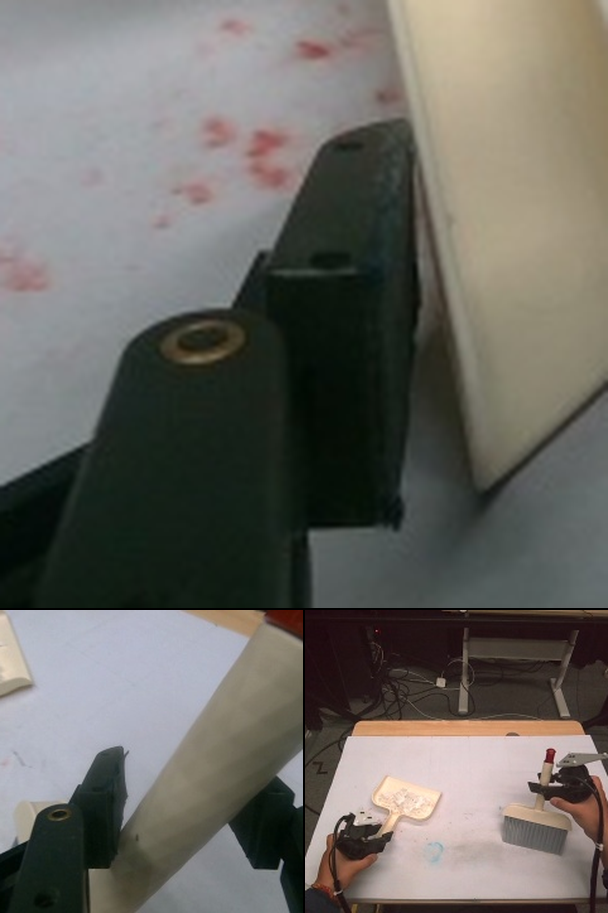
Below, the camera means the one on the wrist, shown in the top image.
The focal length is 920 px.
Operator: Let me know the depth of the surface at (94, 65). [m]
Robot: Around 0.133 m
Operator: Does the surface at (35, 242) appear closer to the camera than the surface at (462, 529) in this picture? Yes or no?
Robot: No
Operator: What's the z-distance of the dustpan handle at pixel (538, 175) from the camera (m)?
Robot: Around 0.097 m
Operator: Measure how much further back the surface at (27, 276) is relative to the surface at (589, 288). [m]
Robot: Around 0.035 m
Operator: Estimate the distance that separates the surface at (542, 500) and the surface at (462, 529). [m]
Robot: Around 0.010 m
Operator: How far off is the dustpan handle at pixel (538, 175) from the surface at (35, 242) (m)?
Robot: Around 0.066 m
